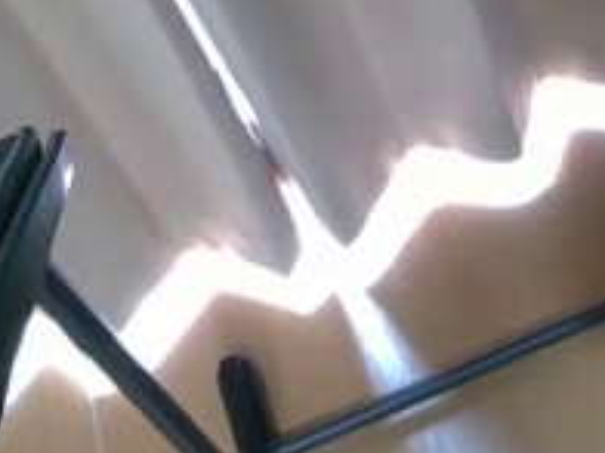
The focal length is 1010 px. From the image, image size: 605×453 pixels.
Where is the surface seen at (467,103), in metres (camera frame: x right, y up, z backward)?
(0.150, 0.112, -0.899)

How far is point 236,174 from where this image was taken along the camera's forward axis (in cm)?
88.3

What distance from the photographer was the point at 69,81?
0.770m

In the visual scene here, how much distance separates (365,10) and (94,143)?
0.807 feet

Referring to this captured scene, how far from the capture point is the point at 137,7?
73.4 cm

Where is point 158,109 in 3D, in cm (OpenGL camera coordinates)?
(-11.3, 9.5, -81.1)

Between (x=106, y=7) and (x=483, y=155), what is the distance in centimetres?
39.7

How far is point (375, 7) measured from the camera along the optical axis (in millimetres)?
792

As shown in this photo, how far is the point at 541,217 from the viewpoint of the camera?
0.961 m

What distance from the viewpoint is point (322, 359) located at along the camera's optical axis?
0.956m

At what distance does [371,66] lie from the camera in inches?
33.18

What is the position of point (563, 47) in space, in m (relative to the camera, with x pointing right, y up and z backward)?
(0.238, 0.163, -0.898)

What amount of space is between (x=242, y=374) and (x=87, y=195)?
0.225 metres

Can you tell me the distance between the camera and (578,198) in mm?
958

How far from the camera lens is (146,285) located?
985 mm

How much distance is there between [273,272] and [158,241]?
11.6cm
